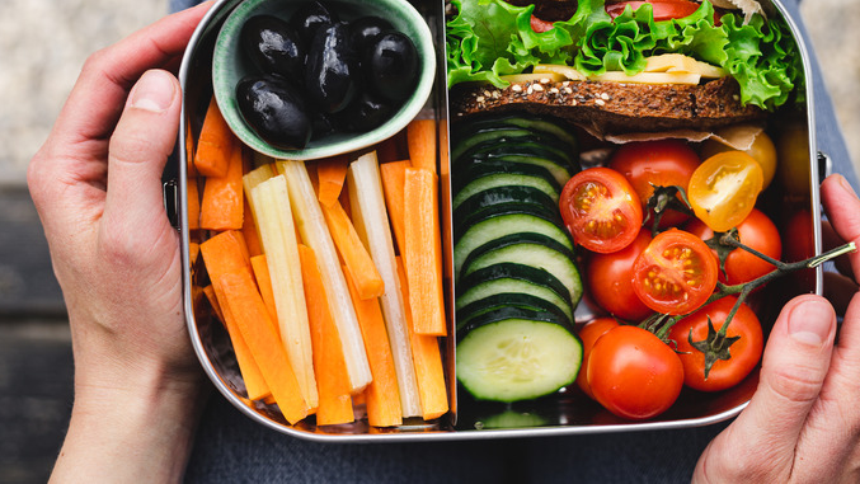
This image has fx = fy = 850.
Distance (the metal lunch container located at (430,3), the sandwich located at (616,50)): 2.8 inches
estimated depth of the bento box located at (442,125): 11.8 inches
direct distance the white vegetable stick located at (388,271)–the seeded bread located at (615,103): 3.9 inches
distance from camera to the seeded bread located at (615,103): 11.5 inches
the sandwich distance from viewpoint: 11.8 inches
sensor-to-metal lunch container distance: 12.4 inches
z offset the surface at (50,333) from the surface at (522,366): 4.7 inches
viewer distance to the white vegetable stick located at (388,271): 11.9 inches
